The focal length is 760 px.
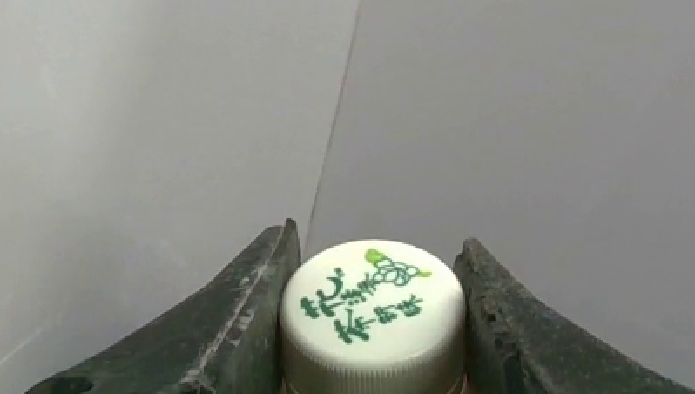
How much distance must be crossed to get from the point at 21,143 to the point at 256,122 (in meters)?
0.192

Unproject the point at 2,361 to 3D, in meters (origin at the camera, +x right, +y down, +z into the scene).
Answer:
(-0.149, 0.071, 0.337)

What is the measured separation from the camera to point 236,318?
103mm

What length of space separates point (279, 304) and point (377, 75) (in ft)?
1.453

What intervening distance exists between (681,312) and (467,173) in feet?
0.588

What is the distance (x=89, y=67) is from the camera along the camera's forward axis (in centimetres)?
30.7

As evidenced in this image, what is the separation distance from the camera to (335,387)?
114 millimetres

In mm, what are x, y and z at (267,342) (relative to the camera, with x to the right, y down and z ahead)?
(-12, 21, 114)

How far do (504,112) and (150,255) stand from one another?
0.251 metres

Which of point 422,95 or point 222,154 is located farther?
point 422,95

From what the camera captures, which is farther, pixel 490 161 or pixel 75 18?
pixel 490 161

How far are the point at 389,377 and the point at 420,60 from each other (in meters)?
0.434

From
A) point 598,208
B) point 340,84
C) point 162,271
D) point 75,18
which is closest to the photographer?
point 75,18

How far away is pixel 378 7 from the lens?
0.527 meters

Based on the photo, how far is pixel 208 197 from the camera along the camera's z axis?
1.471ft

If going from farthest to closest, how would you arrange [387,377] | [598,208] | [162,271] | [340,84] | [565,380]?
[340,84] → [598,208] → [162,271] → [387,377] → [565,380]

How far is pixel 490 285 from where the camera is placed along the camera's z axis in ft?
0.374

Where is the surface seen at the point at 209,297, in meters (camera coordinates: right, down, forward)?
(-0.020, 0.015, 0.112)

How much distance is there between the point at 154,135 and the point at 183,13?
0.060 m

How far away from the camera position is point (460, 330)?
11.8 cm

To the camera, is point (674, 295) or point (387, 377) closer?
point (387, 377)

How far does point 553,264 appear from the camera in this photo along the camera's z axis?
55.4 cm

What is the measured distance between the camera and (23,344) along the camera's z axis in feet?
1.134
